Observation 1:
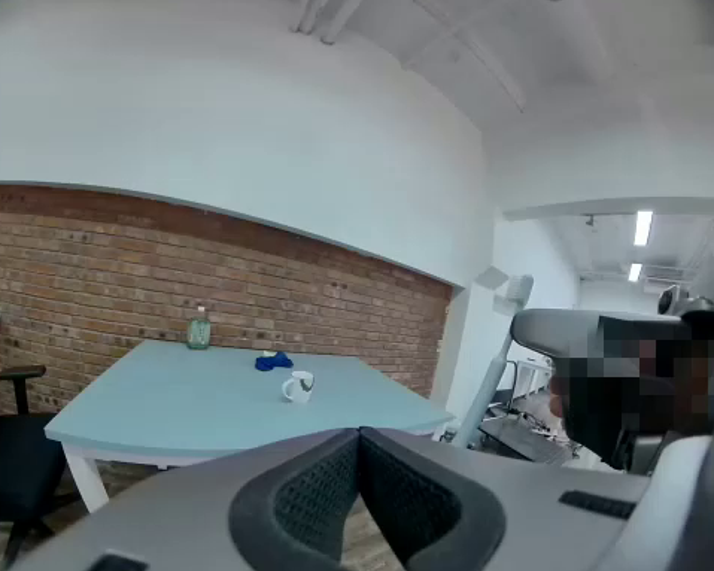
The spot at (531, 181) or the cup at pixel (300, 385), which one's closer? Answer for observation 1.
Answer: The cup at pixel (300, 385) is closest.
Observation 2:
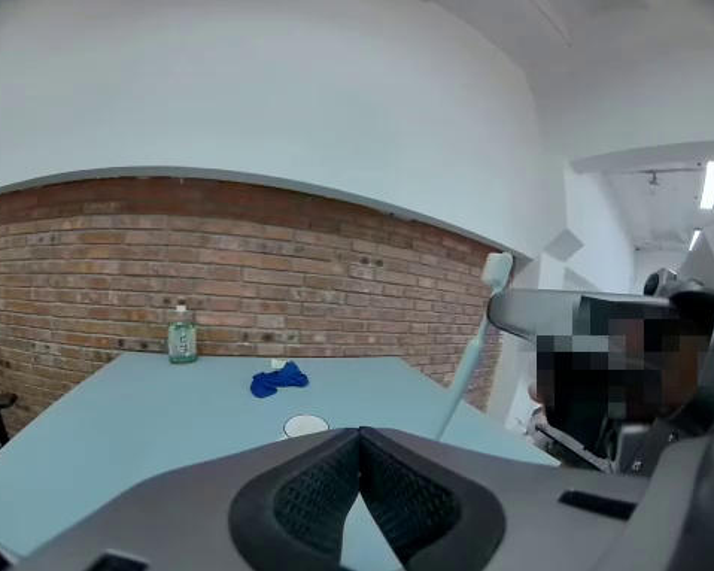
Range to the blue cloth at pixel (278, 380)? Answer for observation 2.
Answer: It's roughly 633 millimetres from the lens.
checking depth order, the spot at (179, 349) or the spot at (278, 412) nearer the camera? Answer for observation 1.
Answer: Going with the spot at (278, 412).
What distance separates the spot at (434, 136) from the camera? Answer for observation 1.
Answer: 1656 millimetres from the camera.
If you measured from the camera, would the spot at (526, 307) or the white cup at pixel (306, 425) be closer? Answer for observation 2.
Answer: The spot at (526, 307), by the look of it.
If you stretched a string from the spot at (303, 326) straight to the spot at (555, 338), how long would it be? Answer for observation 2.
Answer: Straight line: 909 millimetres.
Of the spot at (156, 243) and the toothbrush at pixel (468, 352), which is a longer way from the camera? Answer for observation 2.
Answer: The spot at (156, 243) is further away.
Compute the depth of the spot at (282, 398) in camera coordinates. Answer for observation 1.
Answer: The camera is 684 millimetres from the spot at (282, 398).
